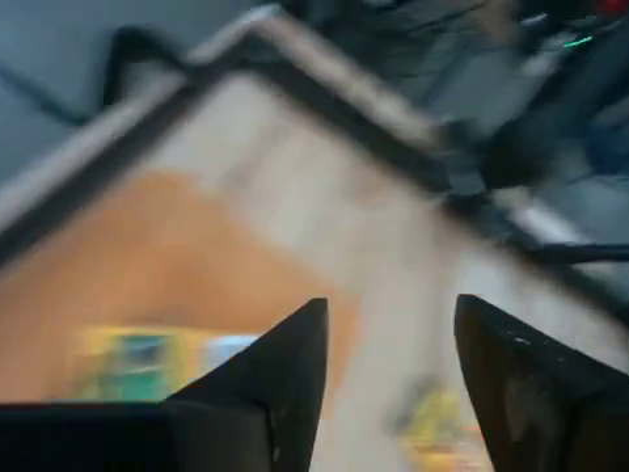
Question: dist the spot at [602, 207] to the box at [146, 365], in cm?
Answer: 349.8 cm

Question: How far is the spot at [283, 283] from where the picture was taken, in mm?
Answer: 380 mm

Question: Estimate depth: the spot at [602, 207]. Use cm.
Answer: 294.1 cm

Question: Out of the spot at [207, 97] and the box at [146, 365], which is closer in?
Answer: The box at [146, 365]

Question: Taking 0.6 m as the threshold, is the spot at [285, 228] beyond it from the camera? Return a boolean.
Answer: False

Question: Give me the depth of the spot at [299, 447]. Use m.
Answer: 0.074 m

